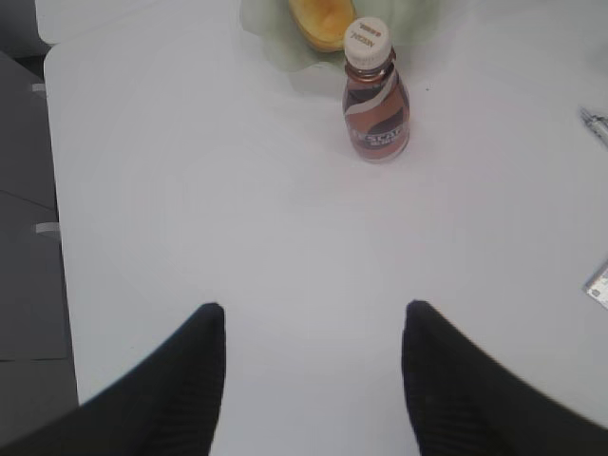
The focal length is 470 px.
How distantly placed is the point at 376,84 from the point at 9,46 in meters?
1.551

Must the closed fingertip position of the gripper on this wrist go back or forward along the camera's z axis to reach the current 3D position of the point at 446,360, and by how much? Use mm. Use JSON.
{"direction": "back", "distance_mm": 32}

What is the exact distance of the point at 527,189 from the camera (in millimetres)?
428

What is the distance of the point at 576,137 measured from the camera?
0.431 m

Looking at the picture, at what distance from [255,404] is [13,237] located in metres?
1.002

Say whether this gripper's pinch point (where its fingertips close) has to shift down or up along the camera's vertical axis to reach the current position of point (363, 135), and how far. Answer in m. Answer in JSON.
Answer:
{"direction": "up", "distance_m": 0.098}

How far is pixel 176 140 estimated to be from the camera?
525mm

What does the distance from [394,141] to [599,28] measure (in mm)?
237

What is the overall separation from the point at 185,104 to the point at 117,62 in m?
0.116

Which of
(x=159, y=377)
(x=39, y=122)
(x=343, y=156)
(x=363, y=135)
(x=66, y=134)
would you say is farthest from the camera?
(x=39, y=122)

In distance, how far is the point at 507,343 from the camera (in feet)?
1.306

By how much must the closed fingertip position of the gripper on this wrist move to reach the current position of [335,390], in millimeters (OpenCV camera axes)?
(25, 128, 297)

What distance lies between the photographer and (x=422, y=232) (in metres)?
0.438

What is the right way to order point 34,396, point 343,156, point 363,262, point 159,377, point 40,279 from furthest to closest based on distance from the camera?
point 40,279 → point 34,396 → point 343,156 → point 363,262 → point 159,377

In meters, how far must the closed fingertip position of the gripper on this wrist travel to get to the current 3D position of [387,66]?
0.257

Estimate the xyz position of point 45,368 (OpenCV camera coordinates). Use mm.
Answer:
(-643, 387, 1168)

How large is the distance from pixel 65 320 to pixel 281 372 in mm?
1060

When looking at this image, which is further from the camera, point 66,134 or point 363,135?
point 66,134

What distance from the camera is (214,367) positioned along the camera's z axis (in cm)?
10.7

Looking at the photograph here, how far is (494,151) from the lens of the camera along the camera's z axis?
444mm

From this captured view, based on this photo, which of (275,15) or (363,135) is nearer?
(363,135)

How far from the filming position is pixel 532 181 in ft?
1.407

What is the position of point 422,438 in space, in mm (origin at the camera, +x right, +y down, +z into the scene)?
(26, 50, 104)

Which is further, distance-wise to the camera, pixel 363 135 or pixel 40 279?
pixel 40 279

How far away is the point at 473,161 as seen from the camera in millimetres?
446

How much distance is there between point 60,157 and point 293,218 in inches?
11.72

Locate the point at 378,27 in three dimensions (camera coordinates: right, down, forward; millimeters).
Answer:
(50, -125, 317)
